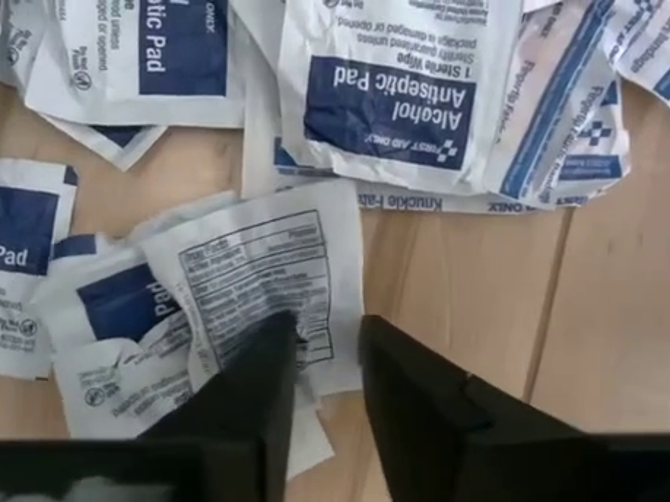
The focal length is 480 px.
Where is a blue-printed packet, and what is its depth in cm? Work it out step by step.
Position in the image: (136, 63)
Edge pixels: (34, 64), (237, 64)
Size in pixels = 237 - 34 = 203 px
Real size ≈ 4.2 cm
Distance from the camera = focal length * real size / size in pixels = 480 * 4.2 / 203 = 9.9 cm
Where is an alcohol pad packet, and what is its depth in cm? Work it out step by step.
Position in the image: (391, 70)
Edge pixels: (280, 97), (501, 97)
Size in pixels = 501 - 280 = 221 px
Real size ≈ 4.7 cm
Distance from the camera = focal length * real size / size in pixels = 480 * 4.7 / 221 = 10.2 cm
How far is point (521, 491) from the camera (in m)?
0.046
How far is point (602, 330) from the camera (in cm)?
11.6
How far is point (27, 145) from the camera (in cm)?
10.4
